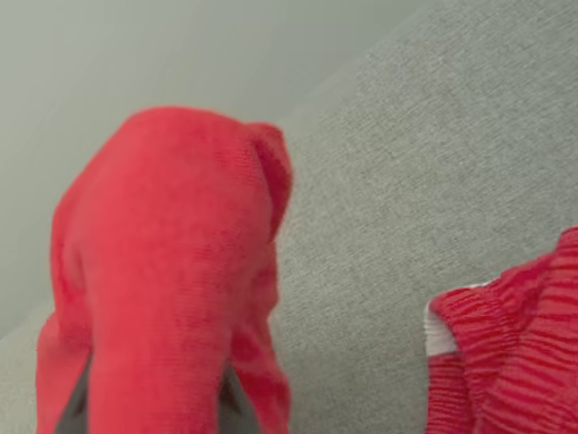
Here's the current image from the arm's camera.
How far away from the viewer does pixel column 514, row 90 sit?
roughly 0.232 m
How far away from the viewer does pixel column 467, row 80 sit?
roughly 0.245 m
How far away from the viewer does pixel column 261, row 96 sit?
roughly 0.617 m
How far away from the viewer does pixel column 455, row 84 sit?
roughly 0.246 m
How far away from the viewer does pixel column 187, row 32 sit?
roughly 0.536 m
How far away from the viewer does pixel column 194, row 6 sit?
roughly 0.518 m
